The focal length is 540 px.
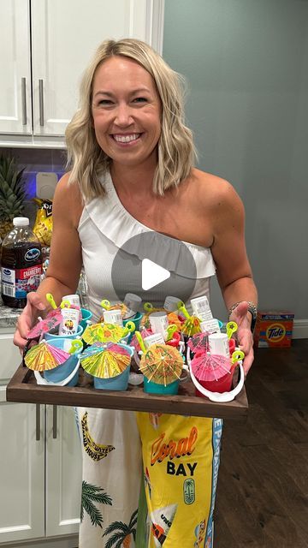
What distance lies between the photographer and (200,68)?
3496mm

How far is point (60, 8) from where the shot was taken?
1.83 metres

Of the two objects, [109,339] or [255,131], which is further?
[255,131]

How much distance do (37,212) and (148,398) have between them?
53.8 inches

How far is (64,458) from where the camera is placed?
6.20 feet

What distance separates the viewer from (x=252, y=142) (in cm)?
371

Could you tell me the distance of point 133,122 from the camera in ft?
4.18

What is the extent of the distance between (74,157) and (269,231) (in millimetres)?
2677

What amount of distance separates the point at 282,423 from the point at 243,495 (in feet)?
2.23

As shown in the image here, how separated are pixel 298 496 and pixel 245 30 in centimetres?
277

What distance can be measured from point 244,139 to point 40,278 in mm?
2274

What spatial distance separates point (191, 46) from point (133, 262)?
2520 mm

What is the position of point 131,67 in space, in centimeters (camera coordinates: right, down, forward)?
(-5, -49, 129)

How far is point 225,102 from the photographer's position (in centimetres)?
358

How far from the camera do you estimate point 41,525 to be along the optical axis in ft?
6.40

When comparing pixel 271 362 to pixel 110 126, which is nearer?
pixel 110 126

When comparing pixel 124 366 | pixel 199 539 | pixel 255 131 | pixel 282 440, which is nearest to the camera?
pixel 124 366

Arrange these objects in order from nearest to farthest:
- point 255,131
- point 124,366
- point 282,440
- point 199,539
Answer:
point 124,366 → point 199,539 → point 282,440 → point 255,131

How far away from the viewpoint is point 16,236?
6.09 feet

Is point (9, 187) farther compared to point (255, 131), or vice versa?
point (255, 131)

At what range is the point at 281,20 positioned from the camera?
3.52 meters

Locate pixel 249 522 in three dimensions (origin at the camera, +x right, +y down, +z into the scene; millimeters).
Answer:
(384, 1000, 2182)

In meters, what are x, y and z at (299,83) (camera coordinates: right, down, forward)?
(0.99, -1.29, 3.68)
